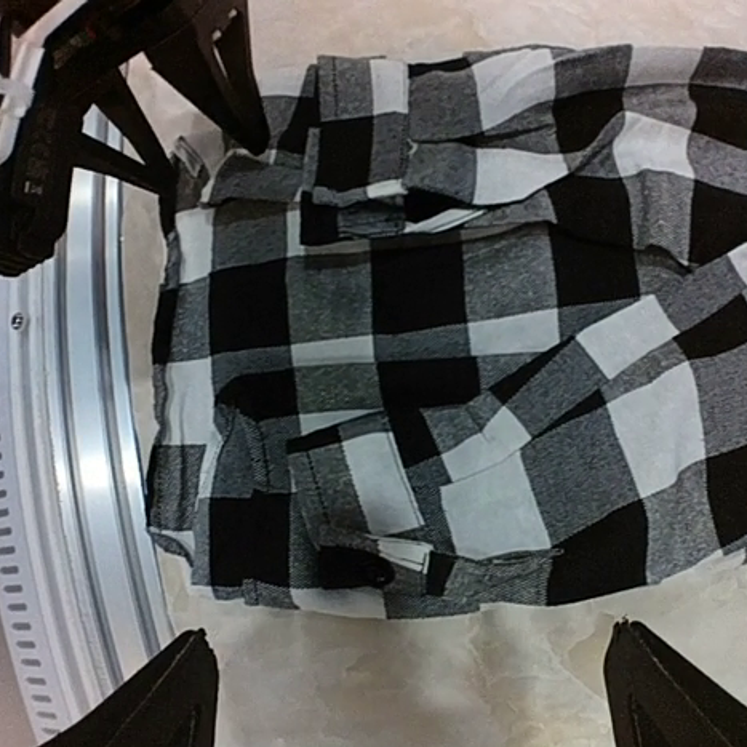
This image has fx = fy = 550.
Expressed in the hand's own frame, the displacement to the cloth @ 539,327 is 5.4 centimetres to the right, 1.6 centimetres up and 14.4 centimetres forward.
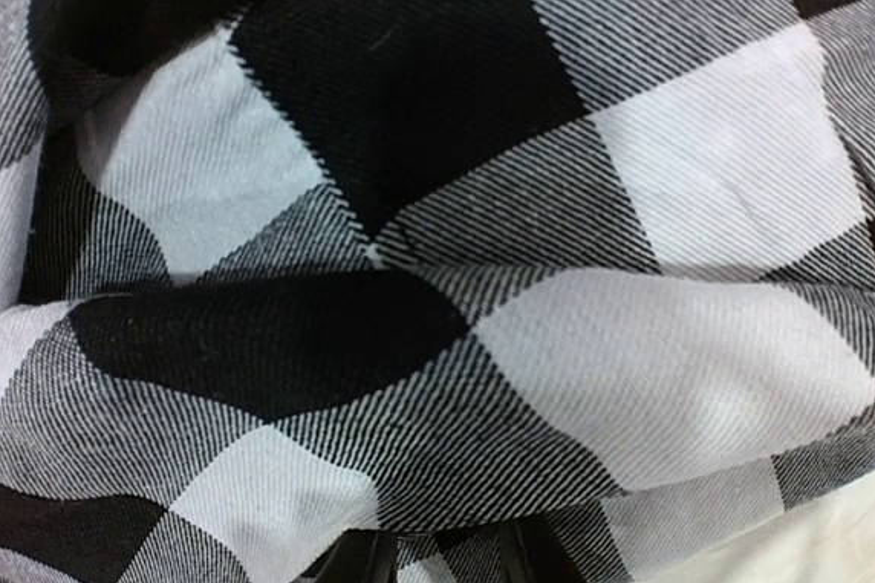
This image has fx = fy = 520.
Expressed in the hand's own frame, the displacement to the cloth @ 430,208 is 0.3 centimetres to the left, 5.8 centimetres up and 1.2 centimetres forward.
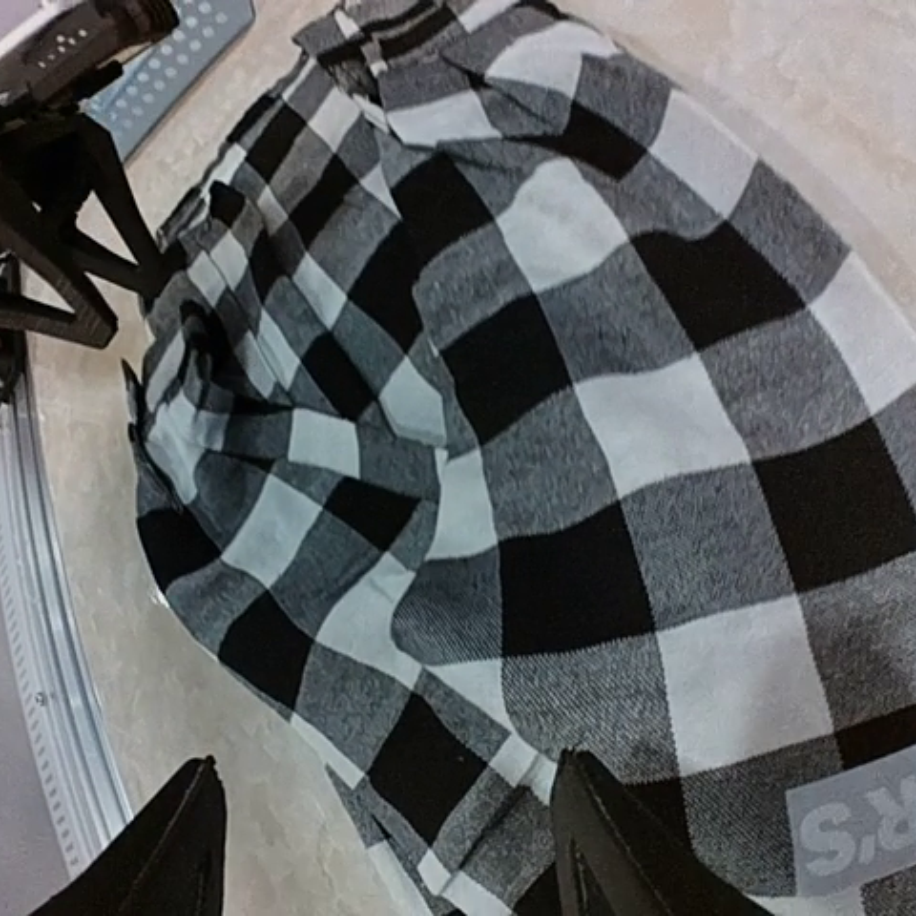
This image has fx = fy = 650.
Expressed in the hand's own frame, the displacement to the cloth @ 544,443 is 4.6 centimetres to the right, 1.4 centimetres up and 10.4 centimetres forward.
